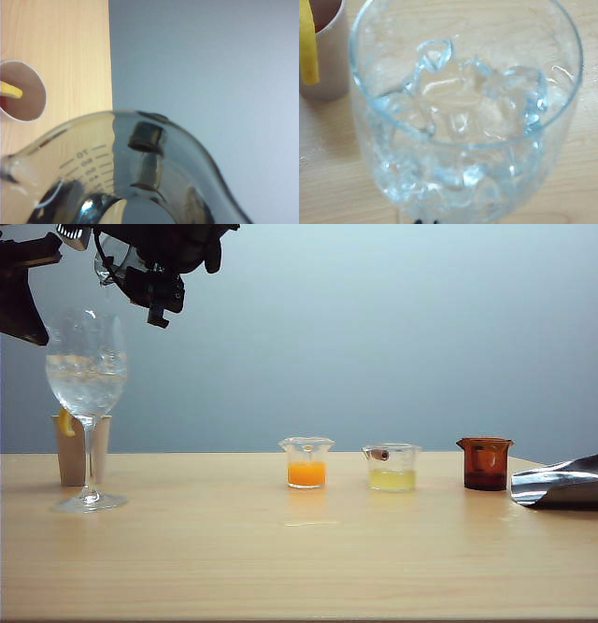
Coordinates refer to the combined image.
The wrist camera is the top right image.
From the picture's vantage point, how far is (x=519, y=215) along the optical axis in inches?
10.76

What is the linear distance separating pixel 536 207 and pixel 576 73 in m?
0.135

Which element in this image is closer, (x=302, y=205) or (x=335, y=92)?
(x=302, y=205)

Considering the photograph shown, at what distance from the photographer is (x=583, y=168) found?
0.956 ft

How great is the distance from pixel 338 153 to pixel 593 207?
7.99 inches

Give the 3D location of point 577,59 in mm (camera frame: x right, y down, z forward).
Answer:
(125, -51, 342)

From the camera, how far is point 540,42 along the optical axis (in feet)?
1.150

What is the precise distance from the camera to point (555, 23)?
1.192ft

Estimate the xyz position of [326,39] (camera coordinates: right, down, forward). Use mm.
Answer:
(-81, -49, 240)

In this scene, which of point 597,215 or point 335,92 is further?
point 335,92

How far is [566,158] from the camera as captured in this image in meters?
0.295

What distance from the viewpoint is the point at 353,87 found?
1.051 feet

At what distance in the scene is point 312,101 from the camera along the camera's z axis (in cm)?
31.4

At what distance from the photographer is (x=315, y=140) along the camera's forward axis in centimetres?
29.8

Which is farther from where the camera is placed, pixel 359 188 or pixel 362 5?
pixel 362 5

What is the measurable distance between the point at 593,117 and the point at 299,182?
247mm

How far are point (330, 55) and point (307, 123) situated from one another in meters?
0.075
